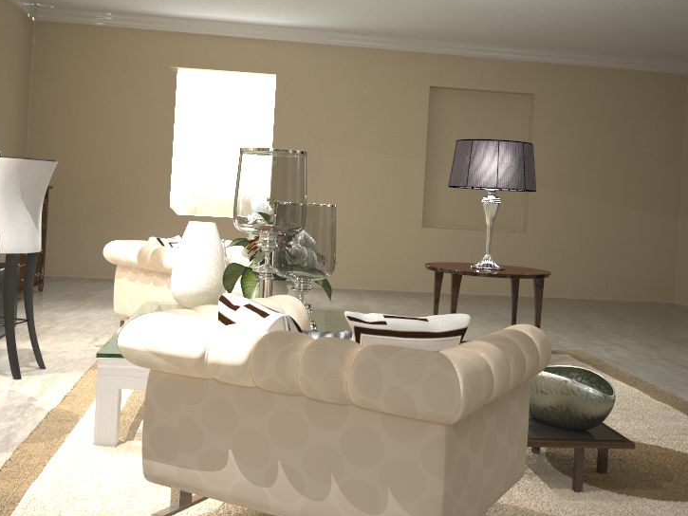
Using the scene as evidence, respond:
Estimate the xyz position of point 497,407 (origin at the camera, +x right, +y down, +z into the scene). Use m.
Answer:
(0.35, 0.34, 1.92)

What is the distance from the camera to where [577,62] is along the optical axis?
7.93 m

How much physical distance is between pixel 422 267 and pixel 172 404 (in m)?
6.10

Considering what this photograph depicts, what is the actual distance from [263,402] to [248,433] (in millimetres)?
79

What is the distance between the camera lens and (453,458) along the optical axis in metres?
1.67

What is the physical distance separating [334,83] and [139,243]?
3.82 metres

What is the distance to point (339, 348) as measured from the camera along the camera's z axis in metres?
1.71

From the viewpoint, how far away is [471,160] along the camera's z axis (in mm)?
4358

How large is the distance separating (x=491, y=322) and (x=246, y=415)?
14.8 ft

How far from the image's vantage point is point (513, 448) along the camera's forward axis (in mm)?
2042

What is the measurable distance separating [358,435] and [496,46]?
6694mm

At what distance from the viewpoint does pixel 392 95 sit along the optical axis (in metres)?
7.78

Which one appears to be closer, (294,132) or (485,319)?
(485,319)

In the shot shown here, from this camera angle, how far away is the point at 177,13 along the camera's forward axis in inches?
286

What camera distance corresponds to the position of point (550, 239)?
8.06m

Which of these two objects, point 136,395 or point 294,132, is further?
point 294,132

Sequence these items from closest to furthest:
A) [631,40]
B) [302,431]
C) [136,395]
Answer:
[302,431]
[136,395]
[631,40]

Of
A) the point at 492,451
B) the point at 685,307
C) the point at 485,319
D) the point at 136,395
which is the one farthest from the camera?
the point at 685,307

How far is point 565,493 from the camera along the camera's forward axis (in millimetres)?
2508

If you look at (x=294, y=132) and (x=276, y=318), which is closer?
(x=276, y=318)

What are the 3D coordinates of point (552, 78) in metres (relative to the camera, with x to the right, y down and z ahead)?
(2.00, -1.72, 7.94)

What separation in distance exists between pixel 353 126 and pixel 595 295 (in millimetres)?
2859

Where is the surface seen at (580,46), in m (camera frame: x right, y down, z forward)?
(2.18, -1.95, 7.60)
